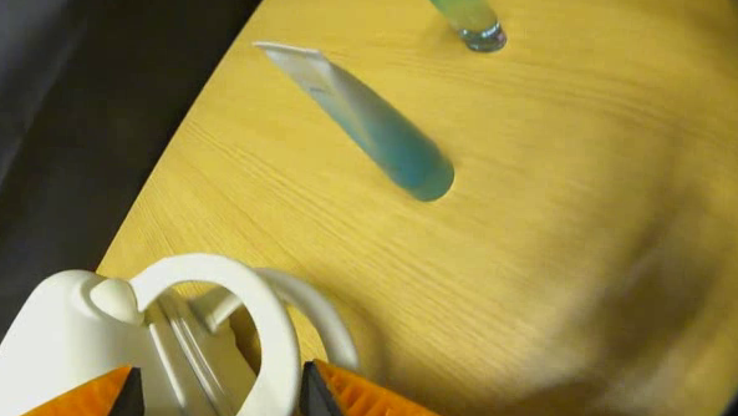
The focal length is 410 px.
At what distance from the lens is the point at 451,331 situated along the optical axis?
0.21 metres

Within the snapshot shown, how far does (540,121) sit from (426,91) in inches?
3.67

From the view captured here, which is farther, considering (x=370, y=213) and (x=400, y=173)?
(x=370, y=213)

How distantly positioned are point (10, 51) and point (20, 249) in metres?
0.30

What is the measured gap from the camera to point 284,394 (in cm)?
12.5

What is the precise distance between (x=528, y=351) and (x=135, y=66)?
19.82 inches

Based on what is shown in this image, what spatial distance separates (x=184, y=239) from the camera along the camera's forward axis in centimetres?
37.7

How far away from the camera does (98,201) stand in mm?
433

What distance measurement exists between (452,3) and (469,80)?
6.5cm

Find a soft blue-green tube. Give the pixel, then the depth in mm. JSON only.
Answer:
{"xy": [365, 117], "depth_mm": 171}

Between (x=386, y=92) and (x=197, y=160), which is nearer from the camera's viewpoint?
(x=386, y=92)

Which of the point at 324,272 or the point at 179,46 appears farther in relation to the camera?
the point at 179,46

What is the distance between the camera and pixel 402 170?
209 millimetres

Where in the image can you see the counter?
(586,162)

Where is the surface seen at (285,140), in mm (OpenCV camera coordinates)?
(-74, -70, 351)

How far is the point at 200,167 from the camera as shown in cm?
41.2

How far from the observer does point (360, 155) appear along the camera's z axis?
0.30m

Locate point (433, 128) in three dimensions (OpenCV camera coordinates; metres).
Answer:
(0.047, -0.060, 0.269)

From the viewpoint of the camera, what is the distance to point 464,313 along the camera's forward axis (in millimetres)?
208
